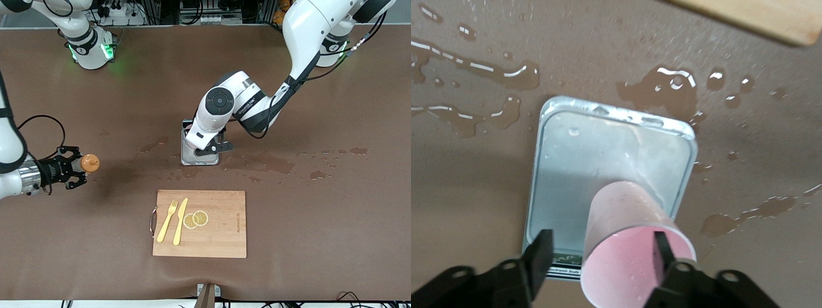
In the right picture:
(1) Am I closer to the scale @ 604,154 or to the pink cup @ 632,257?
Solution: the pink cup
